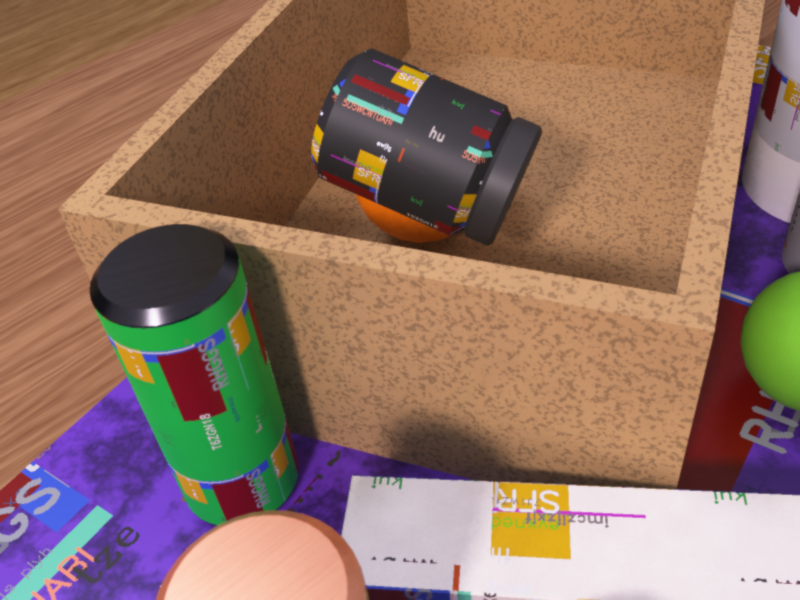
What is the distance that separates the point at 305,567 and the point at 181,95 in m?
0.273

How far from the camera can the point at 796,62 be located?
0.435 metres

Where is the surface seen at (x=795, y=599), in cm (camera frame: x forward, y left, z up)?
(29.3, -13.6, -10.3)

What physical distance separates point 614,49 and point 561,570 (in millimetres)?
421

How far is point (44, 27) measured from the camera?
276.3 centimetres

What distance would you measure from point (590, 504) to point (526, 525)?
0.086ft

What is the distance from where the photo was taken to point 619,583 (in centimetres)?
30.3

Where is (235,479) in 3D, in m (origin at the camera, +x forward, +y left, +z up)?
(0.348, 0.067, -0.073)

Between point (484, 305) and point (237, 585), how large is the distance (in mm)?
135

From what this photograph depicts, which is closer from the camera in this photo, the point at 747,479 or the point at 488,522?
the point at 488,522

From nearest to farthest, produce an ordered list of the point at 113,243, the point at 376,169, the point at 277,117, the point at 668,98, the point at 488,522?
1. the point at 488,522
2. the point at 113,243
3. the point at 376,169
4. the point at 277,117
5. the point at 668,98

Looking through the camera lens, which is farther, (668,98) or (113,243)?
(668,98)

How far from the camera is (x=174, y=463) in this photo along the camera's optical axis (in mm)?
346

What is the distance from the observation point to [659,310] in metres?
0.282

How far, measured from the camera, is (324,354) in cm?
35.7

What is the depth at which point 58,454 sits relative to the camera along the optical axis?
41.3 cm

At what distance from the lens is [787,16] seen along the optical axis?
434 millimetres
